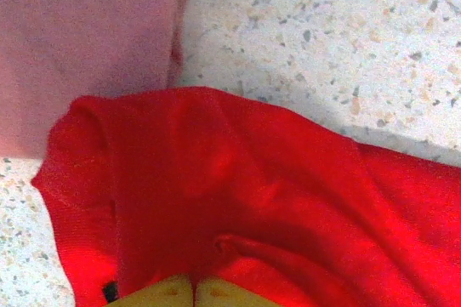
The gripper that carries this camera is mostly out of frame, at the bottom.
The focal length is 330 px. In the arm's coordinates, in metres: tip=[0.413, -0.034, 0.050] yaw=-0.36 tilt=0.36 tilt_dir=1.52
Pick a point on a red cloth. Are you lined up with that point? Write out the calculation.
Red cloth: pixel (200, 181)
Spot straight below the gripper: (203, 258)
Gap right in the picture ~ -0.001 m
Gap up in the picture ~ 0.028 m
Picture right, in the arm's axes = (cos(yaw), sin(yaw)) = (cos(-0.36), sin(-0.36)) = (0.936, -0.352)
Picture up, in the arm's axes = (-sin(yaw), cos(yaw)) = (0.352, 0.936)
Move = gap right * picture right + gap up * picture up = -0.001 * (0.936, -0.352) + 0.028 * (0.352, 0.936) = (0.009, 0.027) m
Target = tip + move = (0.413, -0.034) + (0.009, 0.027) = (0.422, -0.007) m
Distance to move = sqrt(0.009**2 + 0.027**2) = 0.028 m
Lined up (within 0.02 m)? 0.028 >= 0.02, so no
